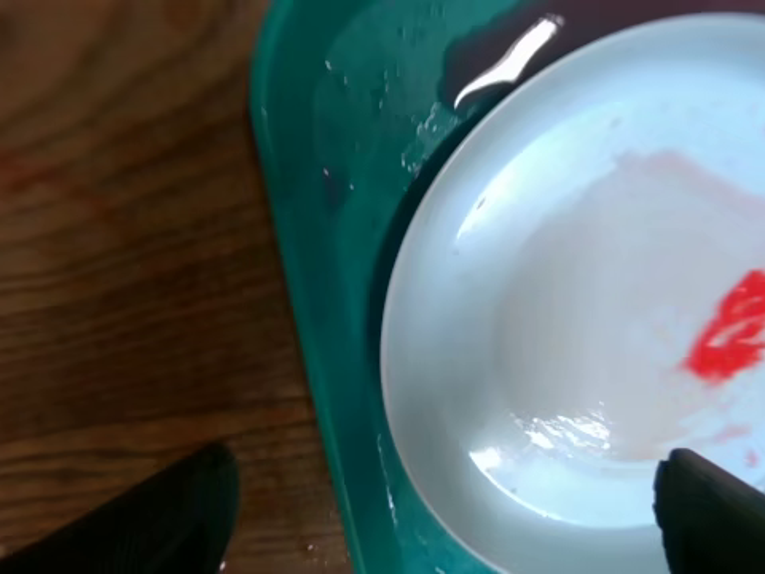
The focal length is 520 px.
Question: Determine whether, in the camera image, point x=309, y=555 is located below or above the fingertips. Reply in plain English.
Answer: Point x=309, y=555 appears below the fingertips in the camera image.

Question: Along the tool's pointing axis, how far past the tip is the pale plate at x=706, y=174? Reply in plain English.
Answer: Close to 95 mm.

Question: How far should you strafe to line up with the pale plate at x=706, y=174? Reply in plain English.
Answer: 84 mm right to line up with the pale plate at x=706, y=174.

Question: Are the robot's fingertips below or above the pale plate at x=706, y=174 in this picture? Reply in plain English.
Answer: In the picture, the robot's fingertips are below the pale plate at x=706, y=174.

